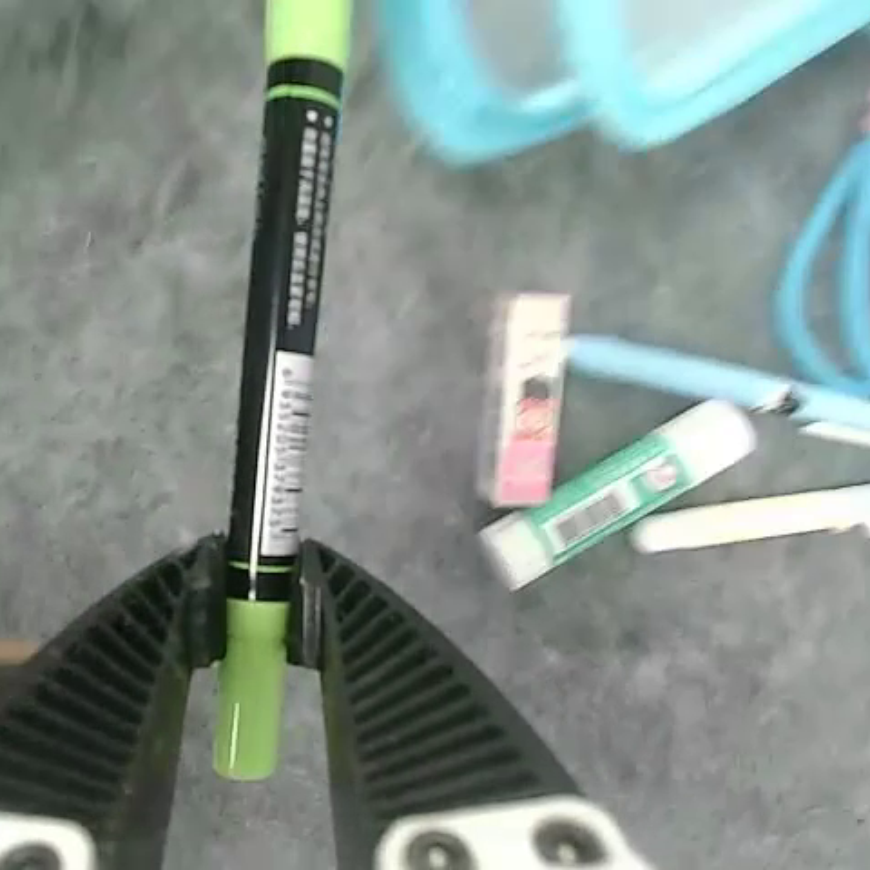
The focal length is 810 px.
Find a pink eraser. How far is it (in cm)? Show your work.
Location: (526, 401)
Edge pixels: (511, 506), (533, 292)
Span in the image = sqrt((533 - 511)^2 + (506 - 292)^2) = 215 px
Actual span ≈ 6.0 cm
Depth = focal length * actual span / span in the image = 810 * 6.0 / 215 = 22.6 cm
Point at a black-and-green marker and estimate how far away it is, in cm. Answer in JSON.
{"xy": [285, 363], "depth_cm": 12.3}
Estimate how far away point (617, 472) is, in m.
0.23
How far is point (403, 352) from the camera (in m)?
0.23
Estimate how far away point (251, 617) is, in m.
0.13
